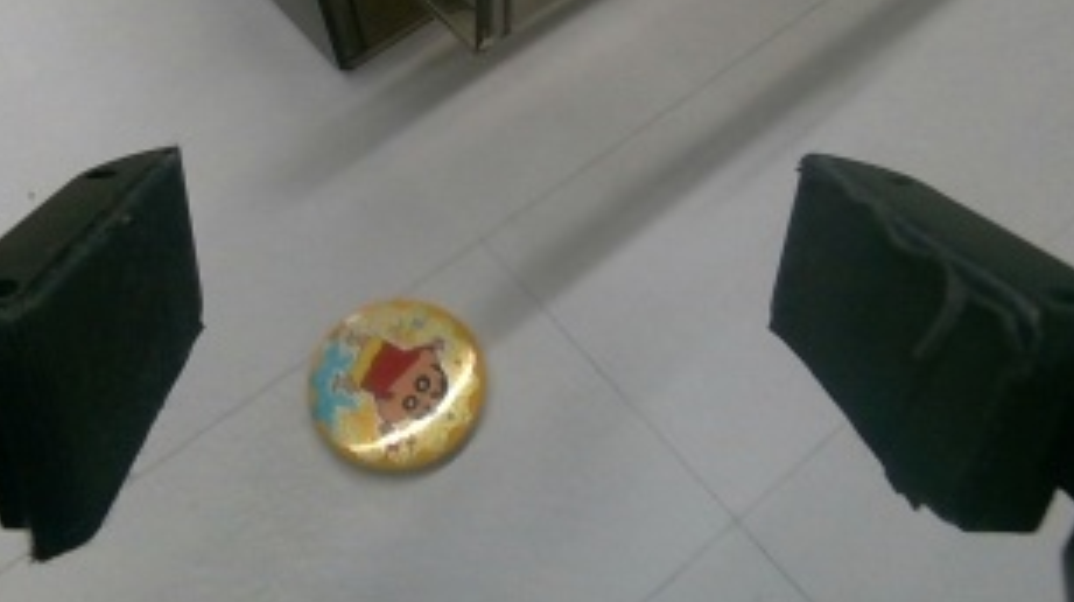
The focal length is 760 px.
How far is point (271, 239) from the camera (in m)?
0.214
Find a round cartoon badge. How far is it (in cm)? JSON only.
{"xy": [397, 362], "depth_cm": 18.7}
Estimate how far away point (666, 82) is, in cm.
22.7
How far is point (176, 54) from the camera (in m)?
0.250
